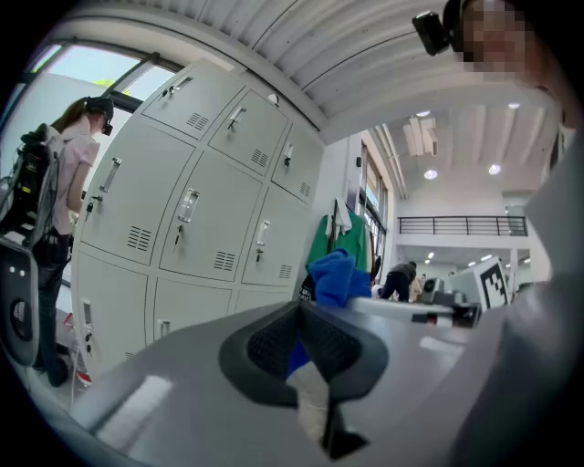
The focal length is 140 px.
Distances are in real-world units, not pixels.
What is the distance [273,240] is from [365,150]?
171.64 inches

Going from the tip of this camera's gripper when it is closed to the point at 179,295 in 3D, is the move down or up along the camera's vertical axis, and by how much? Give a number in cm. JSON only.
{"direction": "down", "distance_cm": 14.8}

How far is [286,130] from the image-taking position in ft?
2.086

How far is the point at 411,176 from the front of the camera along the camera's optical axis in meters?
4.379

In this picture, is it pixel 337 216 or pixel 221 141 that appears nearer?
pixel 221 141

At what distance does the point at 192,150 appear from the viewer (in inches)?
14.50

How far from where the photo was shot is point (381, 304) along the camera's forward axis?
0.099 meters

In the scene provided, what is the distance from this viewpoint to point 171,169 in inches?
12.99

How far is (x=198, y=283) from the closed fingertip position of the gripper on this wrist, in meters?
0.454

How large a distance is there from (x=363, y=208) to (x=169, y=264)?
3.463 meters

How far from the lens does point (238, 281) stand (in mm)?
496

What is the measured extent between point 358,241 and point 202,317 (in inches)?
51.81

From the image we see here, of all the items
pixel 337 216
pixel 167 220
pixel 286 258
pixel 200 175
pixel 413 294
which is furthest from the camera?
pixel 413 294

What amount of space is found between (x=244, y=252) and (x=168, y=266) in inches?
10.56

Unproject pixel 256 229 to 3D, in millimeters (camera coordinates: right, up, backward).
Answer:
(-149, 18, -547)

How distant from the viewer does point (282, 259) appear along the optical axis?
63.5 centimetres

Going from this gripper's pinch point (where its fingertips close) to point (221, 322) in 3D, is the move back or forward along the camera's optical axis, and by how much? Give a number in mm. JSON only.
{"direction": "back", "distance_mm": 42}

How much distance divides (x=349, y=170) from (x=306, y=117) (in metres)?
1.106

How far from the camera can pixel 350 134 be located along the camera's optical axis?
141.1 centimetres

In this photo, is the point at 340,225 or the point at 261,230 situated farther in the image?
the point at 340,225

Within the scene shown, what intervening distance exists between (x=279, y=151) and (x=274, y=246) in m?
0.458

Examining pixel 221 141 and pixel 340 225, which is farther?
pixel 340 225

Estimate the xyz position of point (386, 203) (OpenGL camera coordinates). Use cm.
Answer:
(390.6, 127.1, -510.4)

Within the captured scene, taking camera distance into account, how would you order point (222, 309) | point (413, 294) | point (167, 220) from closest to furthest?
point (167, 220)
point (222, 309)
point (413, 294)

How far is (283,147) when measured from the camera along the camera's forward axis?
62.5cm

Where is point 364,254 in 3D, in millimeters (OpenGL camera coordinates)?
(675, -192, -1222)

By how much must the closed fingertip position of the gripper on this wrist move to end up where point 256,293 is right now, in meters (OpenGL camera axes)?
(-0.164, -0.198, -0.436)
